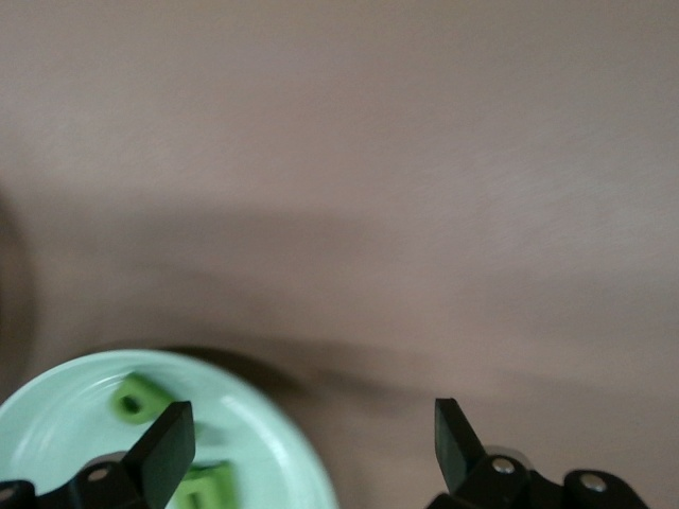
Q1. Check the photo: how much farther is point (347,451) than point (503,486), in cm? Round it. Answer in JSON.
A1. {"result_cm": 13}

